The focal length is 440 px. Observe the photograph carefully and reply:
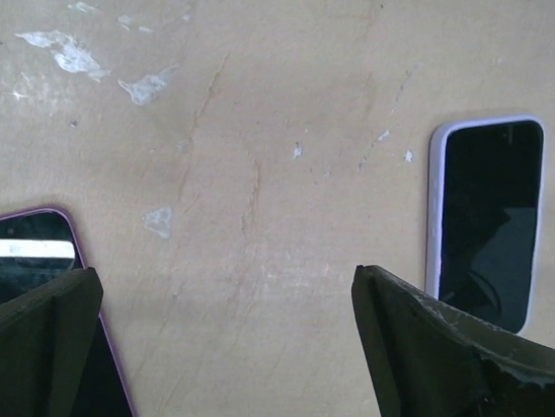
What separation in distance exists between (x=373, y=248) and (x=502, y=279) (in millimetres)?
92

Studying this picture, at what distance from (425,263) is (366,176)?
0.074 meters

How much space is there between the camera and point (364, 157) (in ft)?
0.846

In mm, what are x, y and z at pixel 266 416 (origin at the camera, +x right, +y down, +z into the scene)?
(-7, 133, 280)

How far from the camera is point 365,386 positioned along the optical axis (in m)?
0.297

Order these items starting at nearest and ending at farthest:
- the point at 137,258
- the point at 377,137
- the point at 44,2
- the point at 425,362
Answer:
the point at 425,362 < the point at 44,2 < the point at 137,258 < the point at 377,137

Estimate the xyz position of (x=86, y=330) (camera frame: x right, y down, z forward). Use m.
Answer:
(-0.060, 0.038, 0.133)

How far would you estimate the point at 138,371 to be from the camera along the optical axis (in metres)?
0.248

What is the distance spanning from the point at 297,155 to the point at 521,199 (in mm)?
148

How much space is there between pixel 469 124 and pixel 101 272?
0.736 feet

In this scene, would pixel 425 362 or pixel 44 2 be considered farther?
pixel 44 2

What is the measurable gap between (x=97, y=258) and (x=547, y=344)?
32.5 centimetres

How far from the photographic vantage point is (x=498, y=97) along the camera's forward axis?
0.275 metres

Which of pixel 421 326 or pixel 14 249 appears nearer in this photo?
pixel 421 326

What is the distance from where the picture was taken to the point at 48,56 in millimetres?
198

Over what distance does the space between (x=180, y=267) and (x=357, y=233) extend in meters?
0.107

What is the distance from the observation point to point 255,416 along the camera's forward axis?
0.277 metres

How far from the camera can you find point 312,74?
238 mm

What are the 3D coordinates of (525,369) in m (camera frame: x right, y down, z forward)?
(0.036, 0.024, 0.066)

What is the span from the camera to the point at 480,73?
0.268 m

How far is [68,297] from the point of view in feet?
0.389

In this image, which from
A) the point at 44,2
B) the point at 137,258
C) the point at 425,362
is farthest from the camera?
the point at 137,258

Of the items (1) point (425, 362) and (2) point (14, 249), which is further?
(2) point (14, 249)
